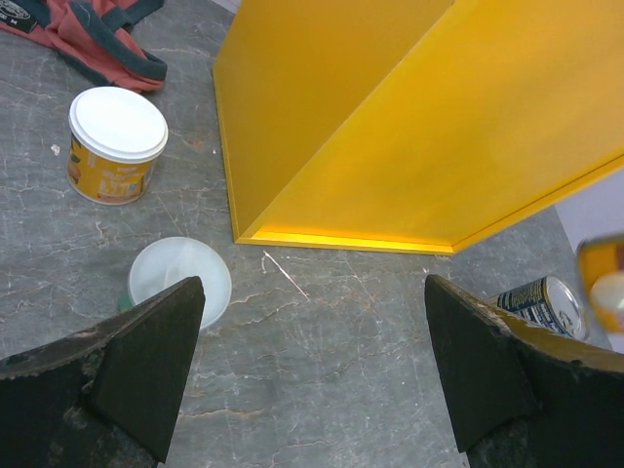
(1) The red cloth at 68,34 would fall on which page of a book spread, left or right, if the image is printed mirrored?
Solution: right
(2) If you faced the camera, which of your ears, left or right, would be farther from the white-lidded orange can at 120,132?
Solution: left
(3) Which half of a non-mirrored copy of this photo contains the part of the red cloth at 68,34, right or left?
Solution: left
